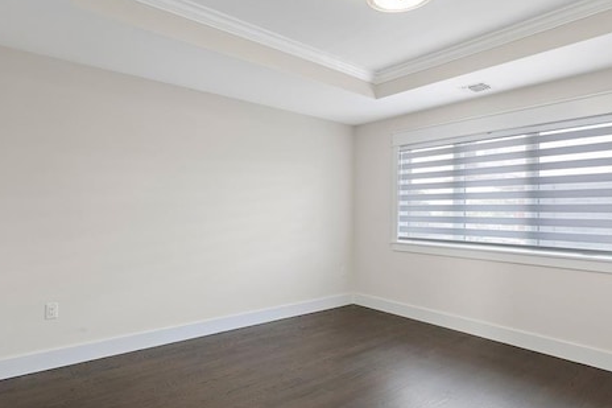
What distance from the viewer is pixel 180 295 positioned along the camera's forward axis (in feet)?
12.2

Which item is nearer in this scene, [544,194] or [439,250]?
[544,194]

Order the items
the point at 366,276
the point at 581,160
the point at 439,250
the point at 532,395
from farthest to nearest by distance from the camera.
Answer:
the point at 366,276
the point at 439,250
the point at 581,160
the point at 532,395

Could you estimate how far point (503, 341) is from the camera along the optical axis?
3.79 metres

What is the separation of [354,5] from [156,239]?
2.58 metres

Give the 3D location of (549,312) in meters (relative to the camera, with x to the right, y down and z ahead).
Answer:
(2.19, 0.98, 3.52)

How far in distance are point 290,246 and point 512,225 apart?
7.80 feet

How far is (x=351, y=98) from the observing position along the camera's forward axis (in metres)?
4.07

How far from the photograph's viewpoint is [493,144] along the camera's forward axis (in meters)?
4.02

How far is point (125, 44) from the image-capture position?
2.81 m

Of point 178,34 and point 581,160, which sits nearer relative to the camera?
point 178,34

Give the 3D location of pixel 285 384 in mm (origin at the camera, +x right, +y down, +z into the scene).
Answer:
(-150, 1321, 2827)

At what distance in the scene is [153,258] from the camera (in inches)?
140

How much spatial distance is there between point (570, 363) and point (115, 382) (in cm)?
365

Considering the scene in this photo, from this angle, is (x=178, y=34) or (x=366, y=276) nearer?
(x=178, y=34)

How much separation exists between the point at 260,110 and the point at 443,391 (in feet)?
10.7

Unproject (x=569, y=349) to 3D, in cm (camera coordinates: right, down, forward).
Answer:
(228, 126, 338)

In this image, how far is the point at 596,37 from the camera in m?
2.66

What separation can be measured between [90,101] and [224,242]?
70.1 inches

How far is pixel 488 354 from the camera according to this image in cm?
348

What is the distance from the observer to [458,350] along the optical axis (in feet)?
11.7

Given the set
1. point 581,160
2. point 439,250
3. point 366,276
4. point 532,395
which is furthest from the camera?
point 366,276

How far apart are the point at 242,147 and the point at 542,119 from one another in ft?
9.63
